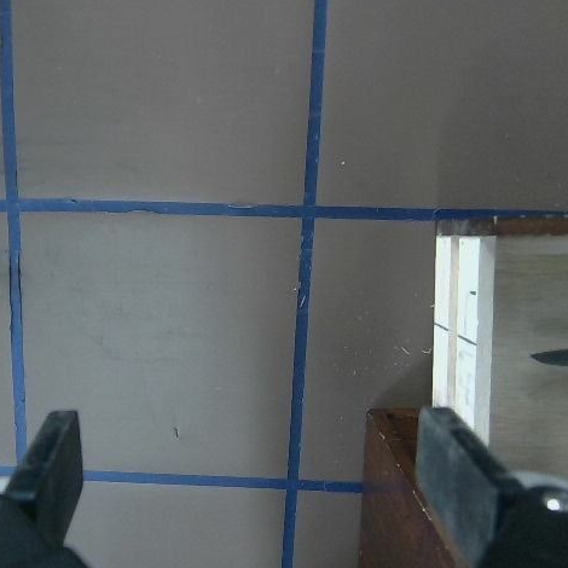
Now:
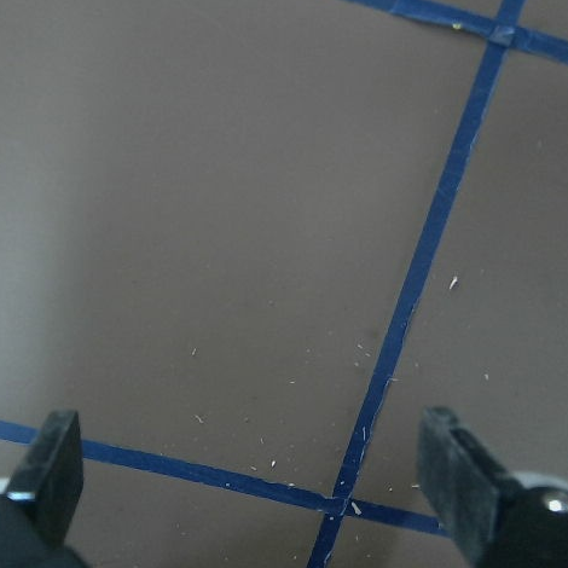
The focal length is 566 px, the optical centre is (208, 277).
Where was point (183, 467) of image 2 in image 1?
[510, 213]
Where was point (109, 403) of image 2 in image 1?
[457, 181]
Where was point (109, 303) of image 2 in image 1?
[449, 117]
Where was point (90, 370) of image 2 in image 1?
[442, 162]
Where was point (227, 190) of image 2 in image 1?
[512, 27]
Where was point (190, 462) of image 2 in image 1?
[514, 209]
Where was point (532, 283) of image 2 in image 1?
out of view
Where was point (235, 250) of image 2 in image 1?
[522, 64]
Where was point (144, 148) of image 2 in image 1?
[457, 14]
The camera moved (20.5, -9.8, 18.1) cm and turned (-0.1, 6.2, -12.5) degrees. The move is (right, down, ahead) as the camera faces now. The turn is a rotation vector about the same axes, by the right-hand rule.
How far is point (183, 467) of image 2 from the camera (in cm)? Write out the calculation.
In image 1: (510, 213)
Lens distortion: small
Without the rotation = (510, 213) rotated by (0.1, -6.2, 12.5) degrees = (442, 272)
Disparity in x = 442 - 183 = 259 px
Pixels from centre = 442 - 208 = 234 px
Depth = (focal length × move right - pixels from centre × move ahead) / disparity = (566 × 20.5 - 234 × 18.1) / 259 = (11603 - 4235.4) / 259 = 7367.6 / 259 = 28.4 cm
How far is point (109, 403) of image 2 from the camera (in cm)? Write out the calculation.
In image 1: (457, 181)
Lens distortion: small
Without the rotation = (457, 181) rotated by (0.1, -6.2, 12.5) degrees = (402, 231)
Disparity in x = 402 - 109 = 293 px
Pixels from centre = 402 - 208 = 194 px
Depth = (focal length × move right - pixels from centre × move ahead) / disparity = (566 × 20.5 - 194 × 18.1) / 293 = (11603 - 3511.4) / 293 = 8091.6 / 293 = 27.6 cm
